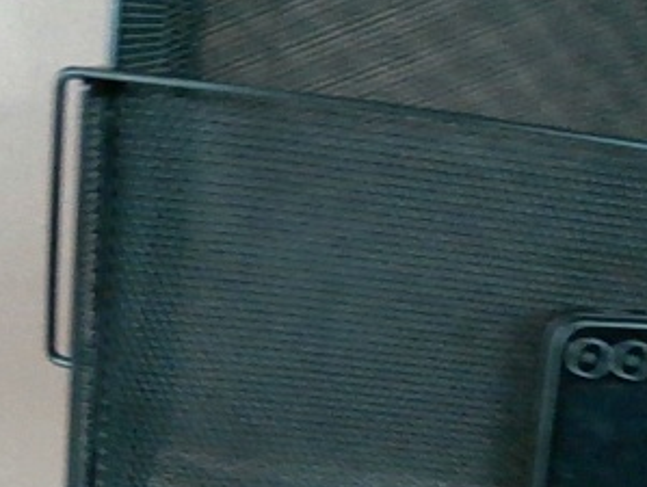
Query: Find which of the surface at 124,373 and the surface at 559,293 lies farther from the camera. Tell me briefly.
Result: The surface at 559,293 lies farther out.
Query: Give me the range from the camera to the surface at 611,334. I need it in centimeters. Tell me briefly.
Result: About 24.7 centimeters.
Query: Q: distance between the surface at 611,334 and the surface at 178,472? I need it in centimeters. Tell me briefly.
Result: ~23.2 centimeters
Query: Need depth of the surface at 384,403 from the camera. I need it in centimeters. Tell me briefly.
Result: It's roughly 39.5 centimeters from the lens.
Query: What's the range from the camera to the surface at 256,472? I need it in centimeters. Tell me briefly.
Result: 40.3 centimeters, roughly.
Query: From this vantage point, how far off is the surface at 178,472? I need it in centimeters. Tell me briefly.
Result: 39.7 centimeters, roughly.
